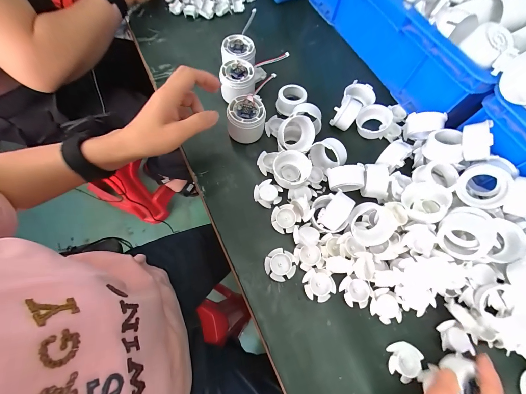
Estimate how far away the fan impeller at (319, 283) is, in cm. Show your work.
Opposite edges: (320, 269), (320, 302)
Actual span ≈ 4.4 cm
Span in the image = 302 − 269 = 33 px
Focal length ≈ 240 px
Depth = focal length × actual span ÷ span in the image = 240 × 4.4 ÷ 33 = 32.0 cm
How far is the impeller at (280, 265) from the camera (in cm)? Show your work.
Opposite edges: (280, 247), (280, 282)
Actual span ≈ 4.6 cm
Span in the image = 282 − 247 = 35 px
Depth = focal length × actual span ÷ span in the image = 240 × 4.6 ÷ 35 = 31.5 cm
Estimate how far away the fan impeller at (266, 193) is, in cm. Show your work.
Opposite edges: (268, 179), (268, 208)
Actual span ≈ 4.4 cm
Span in the image = 208 − 179 = 29 px
Depth = focal length × actual span ÷ span in the image = 240 × 4.4 ÷ 29 = 36.4 cm
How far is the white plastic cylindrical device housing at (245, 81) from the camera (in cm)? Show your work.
Opposite edges: (219, 76), (266, 76)
Actual span ≈ 8.1 cm
Span in the image = 266 − 219 = 47 px
Depth = focal length × actual span ÷ span in the image = 240 × 8.1 ÷ 47 = 41.4 cm
